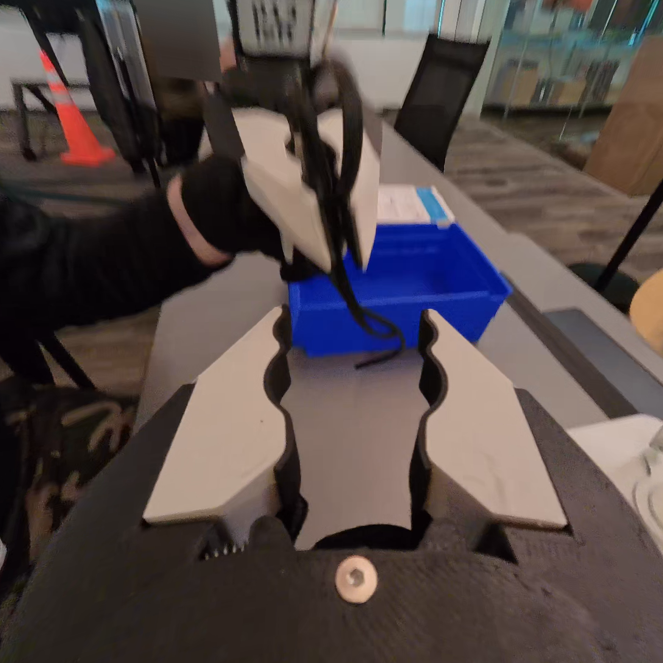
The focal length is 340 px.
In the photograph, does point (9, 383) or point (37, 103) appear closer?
point (9, 383)

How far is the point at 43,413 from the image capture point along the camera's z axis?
417 mm

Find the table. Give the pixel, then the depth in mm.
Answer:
[534,356], 486 mm

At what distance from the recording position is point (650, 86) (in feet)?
7.731

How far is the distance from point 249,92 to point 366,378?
0.348 meters

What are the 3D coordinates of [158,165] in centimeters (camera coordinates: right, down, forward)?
(-90.8, -88.2, 194.2)

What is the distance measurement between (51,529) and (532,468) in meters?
0.469

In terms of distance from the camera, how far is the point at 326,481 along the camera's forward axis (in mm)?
360

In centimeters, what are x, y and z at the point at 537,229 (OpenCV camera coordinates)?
(140.8, -68.2, 223.8)

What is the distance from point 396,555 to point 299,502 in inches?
12.81

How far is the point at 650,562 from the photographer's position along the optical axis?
5.0 centimetres

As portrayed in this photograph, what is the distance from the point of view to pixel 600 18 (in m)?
3.784

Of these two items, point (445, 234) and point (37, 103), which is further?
point (37, 103)

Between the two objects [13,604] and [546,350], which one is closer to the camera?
[13,604]

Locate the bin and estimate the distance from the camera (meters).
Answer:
(393, 290), 0.611 meters

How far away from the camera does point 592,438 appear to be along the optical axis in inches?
15.06

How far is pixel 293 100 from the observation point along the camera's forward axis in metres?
0.118

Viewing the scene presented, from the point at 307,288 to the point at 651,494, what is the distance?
0.531 metres

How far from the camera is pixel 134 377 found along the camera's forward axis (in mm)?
1383
